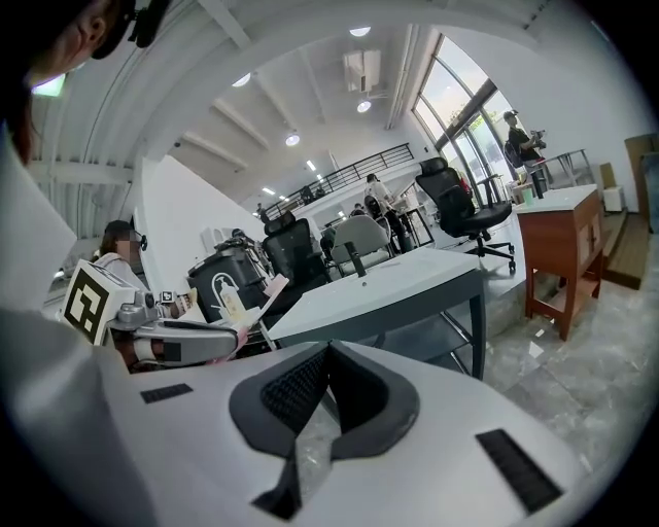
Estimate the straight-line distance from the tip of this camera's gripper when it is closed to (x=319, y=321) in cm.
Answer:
35.3

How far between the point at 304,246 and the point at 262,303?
25.00 inches

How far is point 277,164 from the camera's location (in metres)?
5.145

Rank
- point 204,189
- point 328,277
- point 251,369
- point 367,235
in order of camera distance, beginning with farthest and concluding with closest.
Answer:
point 204,189, point 328,277, point 367,235, point 251,369

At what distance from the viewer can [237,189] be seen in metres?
5.032

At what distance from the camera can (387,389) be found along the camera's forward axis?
0.169ft

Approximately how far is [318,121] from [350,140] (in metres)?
1.401

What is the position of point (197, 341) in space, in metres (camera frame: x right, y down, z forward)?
(-0.128, 0.076, 0.115)

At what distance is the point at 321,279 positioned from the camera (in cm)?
116.2

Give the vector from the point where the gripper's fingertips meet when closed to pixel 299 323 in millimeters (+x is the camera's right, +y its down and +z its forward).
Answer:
(-86, 135, 354)

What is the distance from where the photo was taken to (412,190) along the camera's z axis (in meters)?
5.112

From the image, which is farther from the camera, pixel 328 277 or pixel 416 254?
pixel 328 277

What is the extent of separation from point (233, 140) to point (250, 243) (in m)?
5.060

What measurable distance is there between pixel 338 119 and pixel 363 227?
619.9 centimetres

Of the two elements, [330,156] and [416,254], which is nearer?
[416,254]

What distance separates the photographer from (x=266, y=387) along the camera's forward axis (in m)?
0.052

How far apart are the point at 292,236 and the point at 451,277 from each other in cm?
132.4

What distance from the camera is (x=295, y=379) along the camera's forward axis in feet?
0.224

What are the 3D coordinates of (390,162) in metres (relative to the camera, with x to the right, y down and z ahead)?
(2.431, -4.002, 5.270)

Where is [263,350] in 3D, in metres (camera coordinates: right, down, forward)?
(-0.590, 0.781, 1.222)

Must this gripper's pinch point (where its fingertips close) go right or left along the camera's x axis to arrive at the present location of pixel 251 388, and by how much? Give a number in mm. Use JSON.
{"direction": "left", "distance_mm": 23}

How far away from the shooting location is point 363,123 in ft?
15.546

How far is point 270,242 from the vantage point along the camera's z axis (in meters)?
1.507

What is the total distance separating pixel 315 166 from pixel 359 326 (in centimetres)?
648.1

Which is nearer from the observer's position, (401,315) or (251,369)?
(251,369)

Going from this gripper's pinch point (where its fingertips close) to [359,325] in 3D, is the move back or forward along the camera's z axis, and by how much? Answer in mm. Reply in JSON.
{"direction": "forward", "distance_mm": 311}

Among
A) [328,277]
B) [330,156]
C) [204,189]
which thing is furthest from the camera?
[330,156]
